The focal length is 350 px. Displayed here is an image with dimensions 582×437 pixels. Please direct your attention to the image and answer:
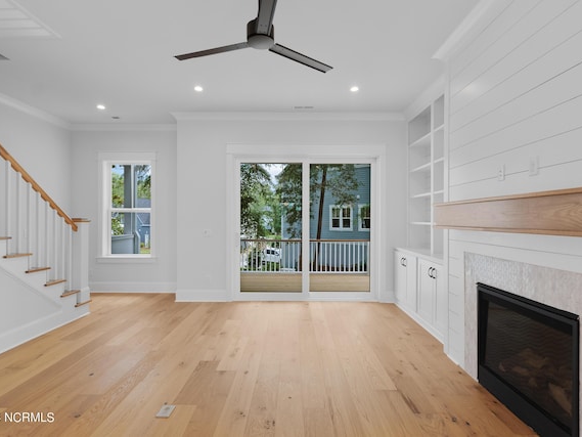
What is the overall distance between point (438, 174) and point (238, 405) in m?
3.33

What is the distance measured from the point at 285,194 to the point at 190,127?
1723 mm

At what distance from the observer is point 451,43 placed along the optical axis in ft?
9.71

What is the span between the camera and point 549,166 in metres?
1.90

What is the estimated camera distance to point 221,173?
16.7 ft

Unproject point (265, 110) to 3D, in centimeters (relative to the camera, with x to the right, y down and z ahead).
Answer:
(-37, -155, 495)

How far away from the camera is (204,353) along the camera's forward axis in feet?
10.4

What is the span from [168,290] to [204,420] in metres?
3.90

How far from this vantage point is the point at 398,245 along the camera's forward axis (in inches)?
199

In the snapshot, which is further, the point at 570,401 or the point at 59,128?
the point at 59,128

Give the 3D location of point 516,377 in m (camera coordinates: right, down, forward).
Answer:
(1.47, 1.03, 2.25)

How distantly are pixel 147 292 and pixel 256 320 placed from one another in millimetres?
2456

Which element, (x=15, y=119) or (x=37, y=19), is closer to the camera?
(x=37, y=19)

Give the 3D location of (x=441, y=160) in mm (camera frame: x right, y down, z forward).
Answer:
(1671, -648, 3843)

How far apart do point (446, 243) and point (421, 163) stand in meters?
2.13

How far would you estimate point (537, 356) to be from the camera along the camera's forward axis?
6.73 ft

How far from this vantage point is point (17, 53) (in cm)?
328

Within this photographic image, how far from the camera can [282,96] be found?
14.4 ft

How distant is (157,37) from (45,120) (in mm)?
3341

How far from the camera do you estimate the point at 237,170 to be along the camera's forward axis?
520 centimetres

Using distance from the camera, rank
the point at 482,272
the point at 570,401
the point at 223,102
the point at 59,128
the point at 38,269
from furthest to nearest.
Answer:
the point at 59,128 → the point at 223,102 → the point at 38,269 → the point at 482,272 → the point at 570,401

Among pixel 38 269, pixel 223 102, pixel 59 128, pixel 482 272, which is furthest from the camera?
pixel 59 128

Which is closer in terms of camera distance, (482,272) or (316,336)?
(482,272)
